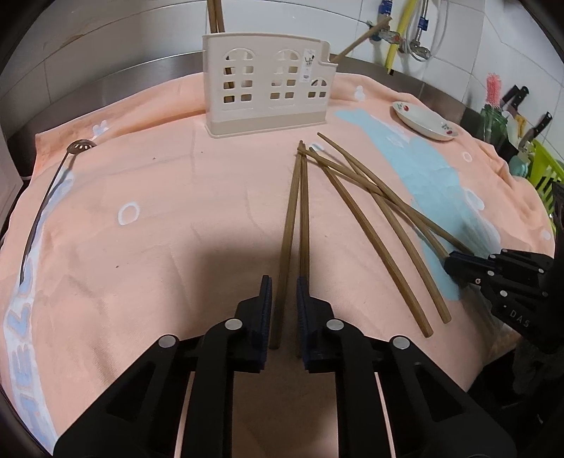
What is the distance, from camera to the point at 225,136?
26.3 cm

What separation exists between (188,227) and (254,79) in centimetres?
19.5

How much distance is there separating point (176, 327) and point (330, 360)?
3.80 inches

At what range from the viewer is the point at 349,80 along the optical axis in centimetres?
39.4

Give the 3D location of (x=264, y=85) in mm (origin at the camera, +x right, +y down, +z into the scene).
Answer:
(-25, -180, 231)

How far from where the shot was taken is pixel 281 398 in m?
0.093

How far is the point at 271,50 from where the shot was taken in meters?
0.195

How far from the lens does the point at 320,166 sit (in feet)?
0.774

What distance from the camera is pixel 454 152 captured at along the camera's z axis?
352 mm

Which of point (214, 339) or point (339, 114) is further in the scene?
point (339, 114)

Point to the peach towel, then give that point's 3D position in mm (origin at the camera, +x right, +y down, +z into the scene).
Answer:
[158,211], at (-111, -15, 170)

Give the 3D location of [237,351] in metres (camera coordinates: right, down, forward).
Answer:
(-0.017, 0.044, 0.066)

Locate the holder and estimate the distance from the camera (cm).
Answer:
[267,88], 23.6 cm

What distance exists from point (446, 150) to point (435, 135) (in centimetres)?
4.2

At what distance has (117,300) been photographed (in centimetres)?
11.3

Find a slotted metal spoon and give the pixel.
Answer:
(82, 144)

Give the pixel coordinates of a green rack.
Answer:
(543, 169)

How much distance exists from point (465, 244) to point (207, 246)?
0.870 ft

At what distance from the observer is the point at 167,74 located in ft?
0.841

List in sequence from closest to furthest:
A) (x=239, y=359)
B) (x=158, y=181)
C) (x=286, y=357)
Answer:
1. (x=239, y=359)
2. (x=286, y=357)
3. (x=158, y=181)

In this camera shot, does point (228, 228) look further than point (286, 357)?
Yes
